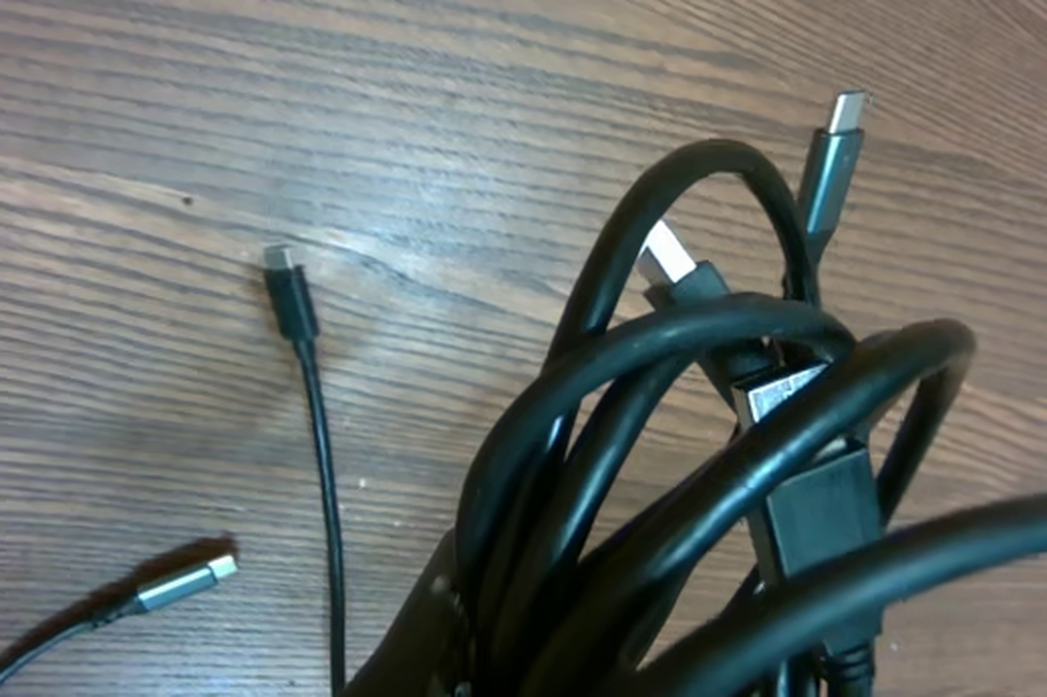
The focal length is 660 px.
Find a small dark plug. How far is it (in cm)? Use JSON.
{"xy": [284, 274], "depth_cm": 21.3}
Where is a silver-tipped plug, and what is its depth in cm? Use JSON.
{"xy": [184, 581], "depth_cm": 20.4}
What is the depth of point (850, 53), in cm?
31.5
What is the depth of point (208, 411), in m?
0.211
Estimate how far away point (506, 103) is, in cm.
24.8
